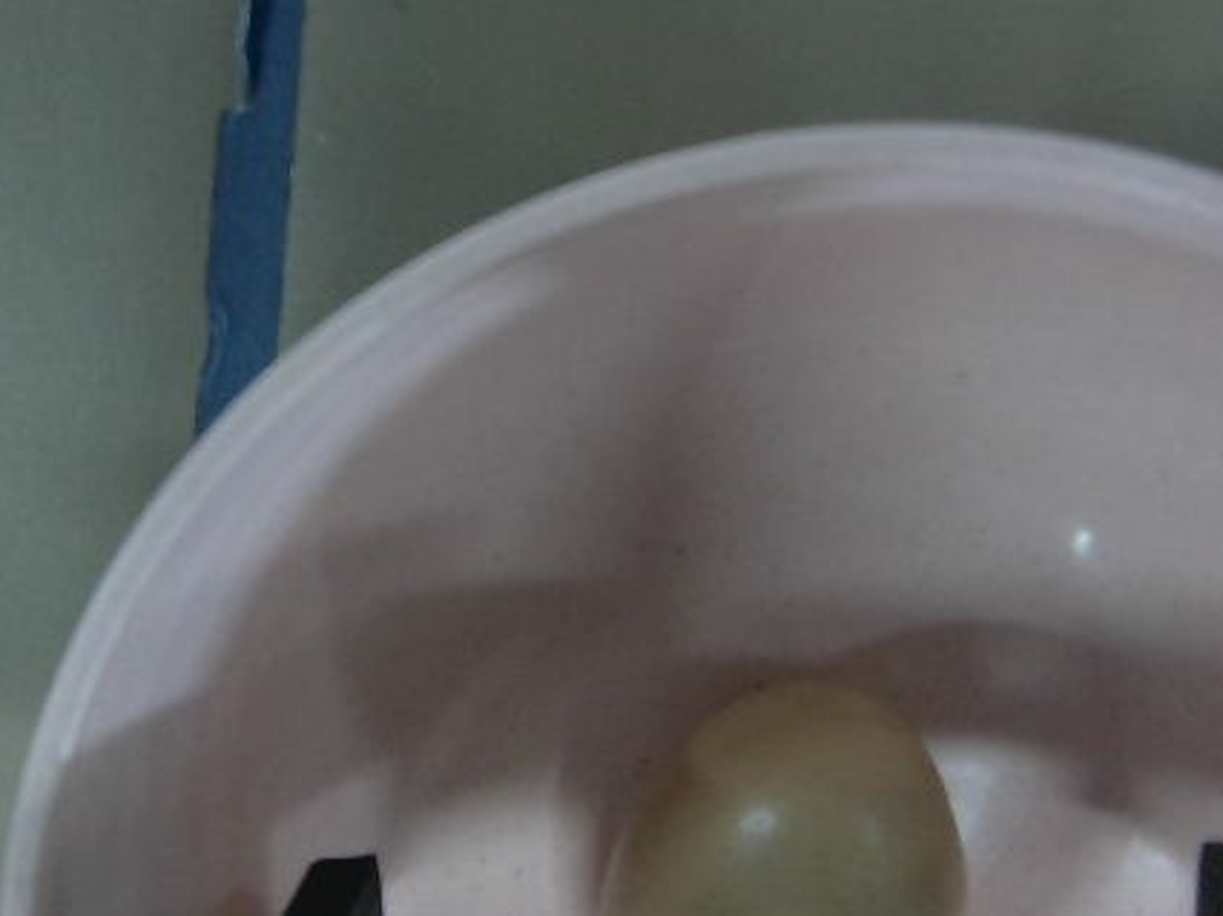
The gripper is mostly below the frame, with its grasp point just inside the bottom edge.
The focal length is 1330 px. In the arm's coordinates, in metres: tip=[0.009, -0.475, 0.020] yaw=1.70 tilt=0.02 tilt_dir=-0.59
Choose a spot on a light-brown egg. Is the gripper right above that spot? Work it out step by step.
Light-brown egg: pixel (785, 877)
Going straight down, the gripper lands at: (779, 886)
Error right in the image ≈ 0.000 m
Error up in the image ≈ 0.008 m
Image right, in the arm's axes = (cos(yaw), sin(yaw)) = (cos(1.70), sin(1.70)) = (-0.129, 0.992)
Image up, in the arm's axes = (-sin(yaw), cos(yaw)) = (-0.992, -0.129)
Move = error right × image right + error up × image up = 0.000 × (-0.129, 0.992) + 0.008 × (-0.992, -0.129) = (-0.008, -0.001) m
Target = tip + move = (0.009, -0.475) + (-0.008, -0.001) = (0.001, -0.476) m
Length of the move = √((-0.008)² + (-0.001)²) = 0.008 m
Lined up (within 0.02 m)? 0.008 < 0.02, so yes
